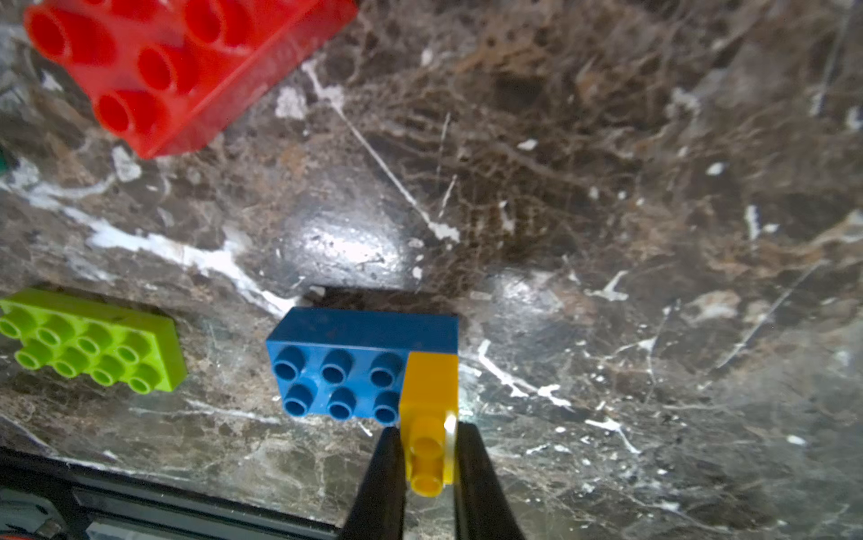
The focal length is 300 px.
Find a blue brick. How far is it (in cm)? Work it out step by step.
Position in the image: (340, 353)
Endpoints: (357, 416), (364, 311)
Apparent span = √((364 − 357)² + (416 − 311)²) = 105 px
True span ≈ 3.6 cm
Distance from the camera = focal length × true span ÷ apparent span = 300 × 3.6 ÷ 105 = 10.3 cm
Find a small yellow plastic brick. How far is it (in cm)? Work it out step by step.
Position in the image: (429, 390)
Endpoints: (401, 423), (457, 426)
Apparent span = √((457 − 401)² + (426 − 423)²) = 56 px
True span ≈ 1.5 cm
Distance from the camera = focal length × true span ÷ apparent span = 300 × 1.5 ÷ 56 = 8.0 cm
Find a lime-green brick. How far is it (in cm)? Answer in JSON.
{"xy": [79, 336], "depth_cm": 11.6}
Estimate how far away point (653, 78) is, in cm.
7.6
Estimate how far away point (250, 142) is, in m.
0.09
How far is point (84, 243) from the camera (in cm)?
11.5
